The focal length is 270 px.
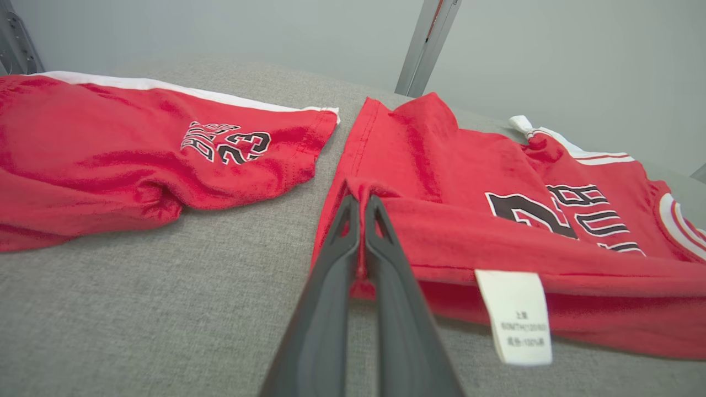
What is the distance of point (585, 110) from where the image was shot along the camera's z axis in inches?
27.15

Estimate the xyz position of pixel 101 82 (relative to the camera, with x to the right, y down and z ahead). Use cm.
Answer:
(-23.9, -10.1, 24.1)

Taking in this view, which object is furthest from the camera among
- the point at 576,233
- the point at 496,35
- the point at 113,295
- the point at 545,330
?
the point at 496,35

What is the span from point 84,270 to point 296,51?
24.49 inches

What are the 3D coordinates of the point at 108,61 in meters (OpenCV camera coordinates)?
(-0.639, -0.333, 0.662)

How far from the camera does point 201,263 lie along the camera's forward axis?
0.144 meters

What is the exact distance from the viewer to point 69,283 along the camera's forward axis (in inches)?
4.84

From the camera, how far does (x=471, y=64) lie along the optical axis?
24.78 inches

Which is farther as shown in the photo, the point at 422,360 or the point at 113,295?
the point at 113,295

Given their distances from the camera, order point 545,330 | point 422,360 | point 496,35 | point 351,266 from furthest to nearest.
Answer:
point 496,35
point 545,330
point 351,266
point 422,360

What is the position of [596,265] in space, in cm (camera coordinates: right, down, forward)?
(10.5, 3.3, 11.2)

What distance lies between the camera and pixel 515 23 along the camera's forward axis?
0.567m

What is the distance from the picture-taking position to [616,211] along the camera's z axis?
0.244m

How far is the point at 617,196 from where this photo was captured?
0.859 ft

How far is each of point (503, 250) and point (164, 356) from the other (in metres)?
0.153

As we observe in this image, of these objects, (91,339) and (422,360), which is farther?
(91,339)

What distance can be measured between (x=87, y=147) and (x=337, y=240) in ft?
0.532

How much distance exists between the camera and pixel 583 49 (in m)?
0.591

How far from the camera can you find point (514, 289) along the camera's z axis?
0.334 ft

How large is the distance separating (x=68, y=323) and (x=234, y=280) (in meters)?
0.073

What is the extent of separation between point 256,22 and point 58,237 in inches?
24.16

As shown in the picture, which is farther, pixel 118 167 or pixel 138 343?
pixel 118 167

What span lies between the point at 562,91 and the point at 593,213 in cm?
58.6
